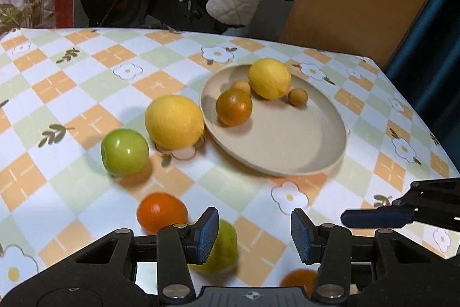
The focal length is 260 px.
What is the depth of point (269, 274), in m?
0.218
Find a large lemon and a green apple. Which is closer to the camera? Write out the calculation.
Large lemon: at (174, 122), depth ≈ 23.8 cm
Green apple: at (123, 146), depth ≈ 21.1 cm
Depths: 21.1 < 23.8
Closer: green apple
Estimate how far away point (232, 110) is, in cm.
28.8
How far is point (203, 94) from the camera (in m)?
0.308
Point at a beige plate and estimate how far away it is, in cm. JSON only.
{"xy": [283, 140], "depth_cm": 32.5}
